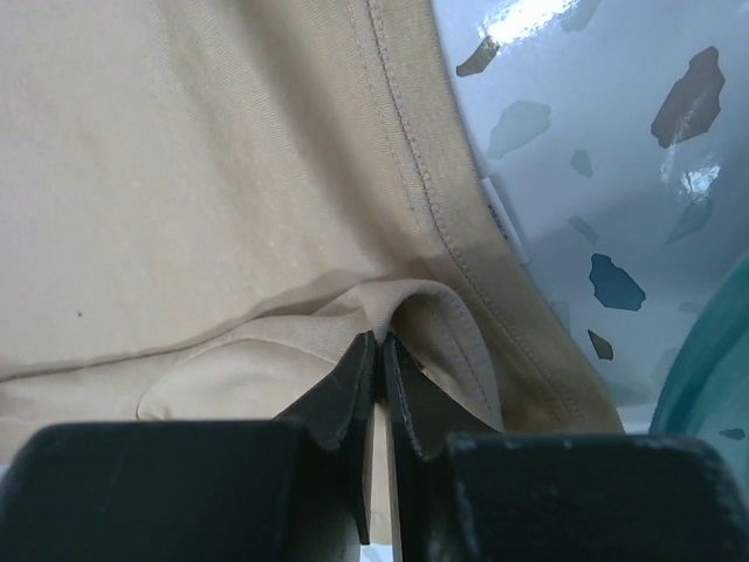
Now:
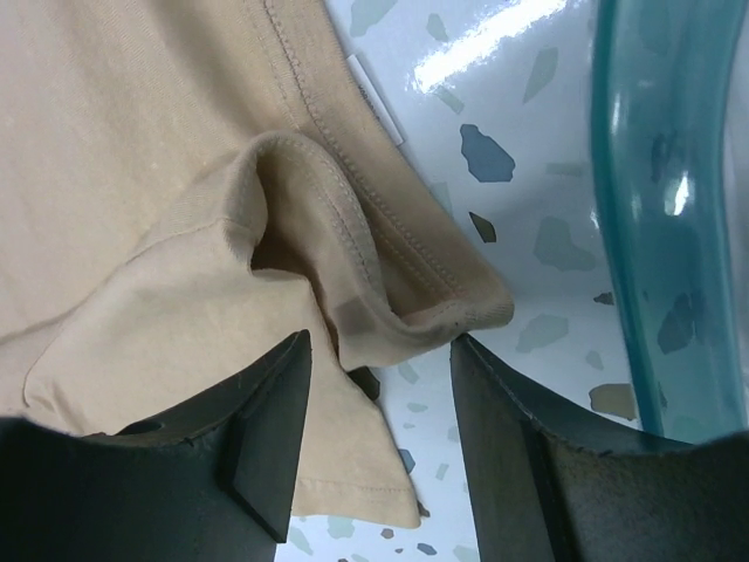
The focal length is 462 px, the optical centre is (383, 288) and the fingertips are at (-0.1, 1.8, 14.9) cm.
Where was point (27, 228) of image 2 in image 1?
[146, 273]
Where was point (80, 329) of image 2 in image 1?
[195, 375]
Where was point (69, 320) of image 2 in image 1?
[183, 361]
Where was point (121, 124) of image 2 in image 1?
[244, 206]
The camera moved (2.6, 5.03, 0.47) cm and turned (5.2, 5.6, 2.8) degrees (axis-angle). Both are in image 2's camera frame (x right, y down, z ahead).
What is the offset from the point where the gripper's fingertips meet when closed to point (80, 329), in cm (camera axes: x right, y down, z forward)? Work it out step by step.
Match in image 1: (195, 375)
Lens distortion: small
With the camera's turn undone = (195, 375) rotated by (-5.2, -5.6, -2.8) degrees = (141, 435)
Shift in y = 435 − 329 = 106 px
Pixels from centre = 435 − 288 = 147 px
Depth = (focal length × move down − pixels from centre × move ahead) ÷ shift = (462 × 5.03 − 147 × 0.47) ÷ 106 = (2323.86 − 69.09) ÷ 106 = 2254.77 ÷ 106 = 21.3 cm
Right of the camera ≈ -14.2 cm
Down from the camera ≈ 1.9 cm
From the fingertips = (right, down, depth) − fingertips = (-14.2, 1.9, 21.3) − (-0.1, 1.8, 14.9) = (-14.1, 0.1, 6.4) cm
Between the fingers? no
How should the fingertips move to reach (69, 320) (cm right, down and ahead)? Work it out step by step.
Match in image 1: (183, 361)
Lens distortion: small
With the camera's turn undone = (183, 361) rotated by (-5.2, -5.6, -2.8) degrees = (127, 421)
Shift in y = 421 − 320 = 101 px
Pixels from centre = 421 − 288 = 133 px
Depth = (focal length × move down − pixels from centre × move ahead) ÷ shift = (462 × 5.03 − 133 × 0.47) ÷ 101 = (2323.86 − 62.51) ÷ 101 = 2261.35 ÷ 101 = 22.4 cm
Right of the camera ≈ -15.5 cm
Down from the camera ≈ 1.6 cm
From the fingertips = (right, down, depth) − fingertips = (-15.5, 1.6, 22.4) − (-0.1, 1.8, 14.9) = (-15.4, -0.2, 7.5) cm
Between the fingers? no
